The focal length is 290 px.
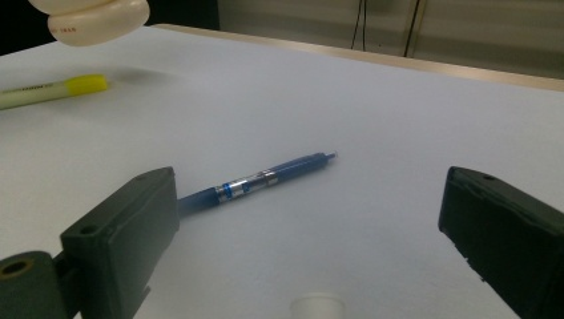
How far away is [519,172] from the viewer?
0.699 feet

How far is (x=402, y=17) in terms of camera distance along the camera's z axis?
51.06 inches

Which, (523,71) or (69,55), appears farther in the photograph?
(523,71)

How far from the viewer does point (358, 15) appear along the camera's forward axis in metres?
1.35

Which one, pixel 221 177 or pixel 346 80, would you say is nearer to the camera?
pixel 221 177

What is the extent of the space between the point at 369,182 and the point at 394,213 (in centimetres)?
3.0

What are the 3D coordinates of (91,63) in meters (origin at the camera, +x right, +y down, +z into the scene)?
(-0.277, -0.139, 0.417)

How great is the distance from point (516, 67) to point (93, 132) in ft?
5.11

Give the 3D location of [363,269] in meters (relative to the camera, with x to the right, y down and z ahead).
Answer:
(0.045, 0.060, 0.157)

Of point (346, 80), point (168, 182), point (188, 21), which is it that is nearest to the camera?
point (168, 182)

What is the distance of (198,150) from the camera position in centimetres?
24.4

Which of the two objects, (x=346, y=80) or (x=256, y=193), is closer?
(x=256, y=193)

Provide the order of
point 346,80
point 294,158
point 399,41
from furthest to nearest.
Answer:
point 399,41 → point 346,80 → point 294,158

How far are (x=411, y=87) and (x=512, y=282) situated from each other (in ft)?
0.97

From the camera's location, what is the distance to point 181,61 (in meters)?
0.41

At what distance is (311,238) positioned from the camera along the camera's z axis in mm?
173

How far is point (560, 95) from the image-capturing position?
300 millimetres

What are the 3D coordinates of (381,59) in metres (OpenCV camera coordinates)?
(0.159, -0.160, 0.461)

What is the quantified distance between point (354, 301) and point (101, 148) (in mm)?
235

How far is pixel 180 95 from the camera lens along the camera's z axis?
327mm

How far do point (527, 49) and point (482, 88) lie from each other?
4.005 ft

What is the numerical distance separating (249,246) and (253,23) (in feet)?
5.36

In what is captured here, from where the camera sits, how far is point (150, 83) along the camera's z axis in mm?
355
